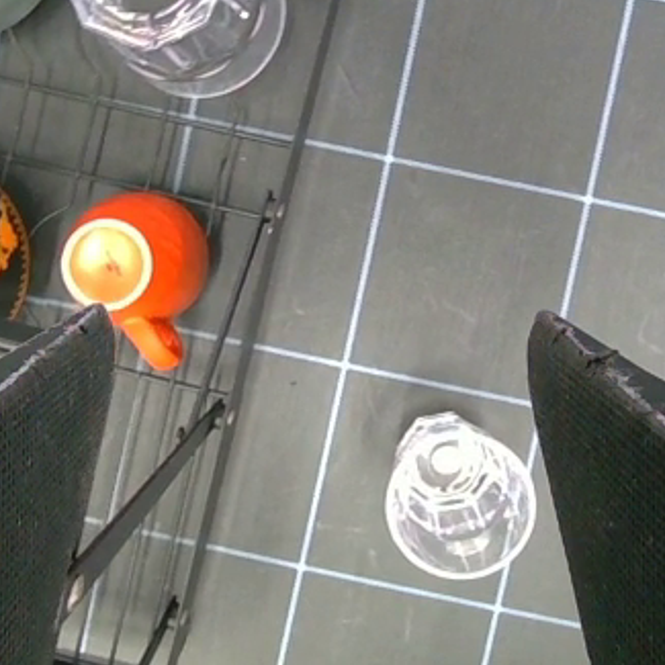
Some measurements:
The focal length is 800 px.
Tapping the rack at (35, 105) on its left edge sends it which way, away from the centre or toward the centre of the image? toward the centre
After mirroring the image top-to-bottom, on which side of the gripper, right or left, would the orange cup sit? left
After mirroring the image left-to-right, is the rack at (35, 105) on the right or left side? right
